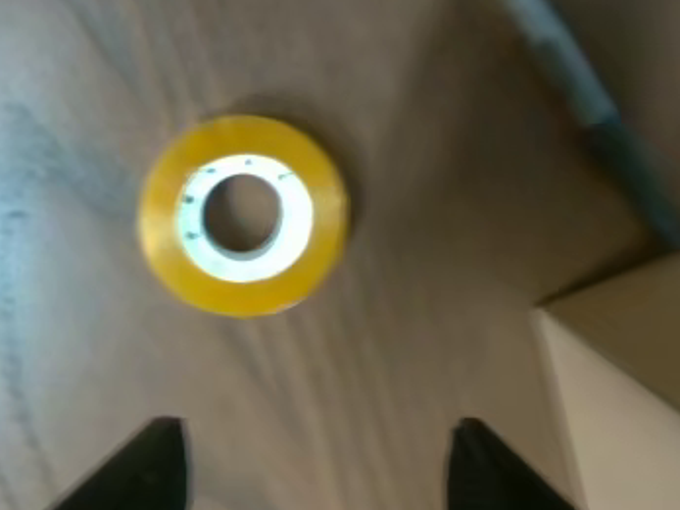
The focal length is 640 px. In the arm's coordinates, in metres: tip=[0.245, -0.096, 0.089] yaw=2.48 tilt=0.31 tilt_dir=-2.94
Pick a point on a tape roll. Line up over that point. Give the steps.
Tape roll: at (232, 283)
Where the gripper would land: (247, 280)
Error right in the picture ≈ -0.004 m
Error up in the picture ≈ 0.000 m
Picture right, in the arm's axes = (cos(yaw), sin(yaw)) = (cos(2.48), sin(2.48)) = (-0.789, 0.614)
Picture up, in the arm's axes = (-sin(yaw), cos(yaw)) = (-0.614, -0.789)
Move = error right × picture right + error up × picture up = -0.004 × (-0.789, 0.614) + 0.000 × (-0.614, -0.789) = (0.003, -0.002) m
Goal = tip + move = (0.245, -0.096) + (0.003, -0.002) = (0.248, -0.098) m
Distance to move = √(0.003² + (-0.002)²) = 0.004 m
Lined up already (within 0.02 m)? 0.004 < 0.02, so yes
